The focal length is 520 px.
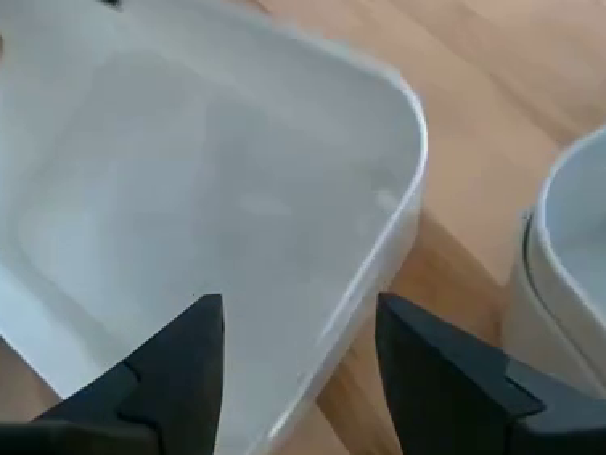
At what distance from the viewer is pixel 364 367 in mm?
219

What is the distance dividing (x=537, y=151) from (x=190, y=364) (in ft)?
0.726

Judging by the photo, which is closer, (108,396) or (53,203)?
(108,396)

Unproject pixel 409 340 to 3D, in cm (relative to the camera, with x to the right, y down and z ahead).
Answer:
(1.7, 1.9, 9.0)

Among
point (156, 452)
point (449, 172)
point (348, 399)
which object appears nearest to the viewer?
point (156, 452)

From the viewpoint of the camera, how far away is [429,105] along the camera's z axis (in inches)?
10.55

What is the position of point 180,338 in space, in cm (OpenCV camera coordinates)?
(-1.9, 1.7, 8.0)

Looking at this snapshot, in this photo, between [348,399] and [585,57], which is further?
[585,57]

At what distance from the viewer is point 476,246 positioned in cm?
23.4

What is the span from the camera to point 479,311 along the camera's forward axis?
8.74 inches

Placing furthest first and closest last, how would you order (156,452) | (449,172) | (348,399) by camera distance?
1. (449,172)
2. (348,399)
3. (156,452)

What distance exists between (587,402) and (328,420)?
158 millimetres

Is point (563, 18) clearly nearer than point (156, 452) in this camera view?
No

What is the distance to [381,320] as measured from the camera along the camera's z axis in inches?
4.03

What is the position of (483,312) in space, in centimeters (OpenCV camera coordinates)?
(7.3, 3.5, 22.1)

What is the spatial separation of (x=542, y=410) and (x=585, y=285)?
17.5 cm

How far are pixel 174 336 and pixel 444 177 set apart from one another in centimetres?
19.4

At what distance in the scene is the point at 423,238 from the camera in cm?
23.9

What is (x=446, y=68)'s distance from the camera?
27.6 cm

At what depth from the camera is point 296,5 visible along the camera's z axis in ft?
1.025

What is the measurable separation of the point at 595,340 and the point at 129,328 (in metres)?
0.185

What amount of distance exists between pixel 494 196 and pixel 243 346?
0.130 m

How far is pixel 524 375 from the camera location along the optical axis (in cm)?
7.4
